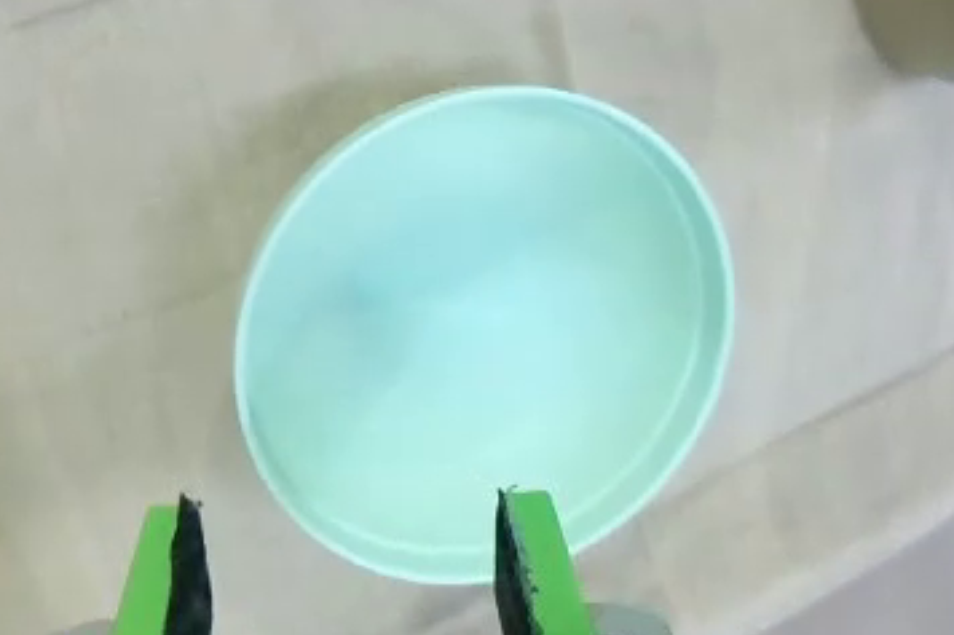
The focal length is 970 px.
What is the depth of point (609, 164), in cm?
22.0
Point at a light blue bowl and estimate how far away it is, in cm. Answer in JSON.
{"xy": [489, 298], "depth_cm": 24.9}
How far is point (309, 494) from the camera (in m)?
0.21
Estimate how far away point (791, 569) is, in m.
0.32
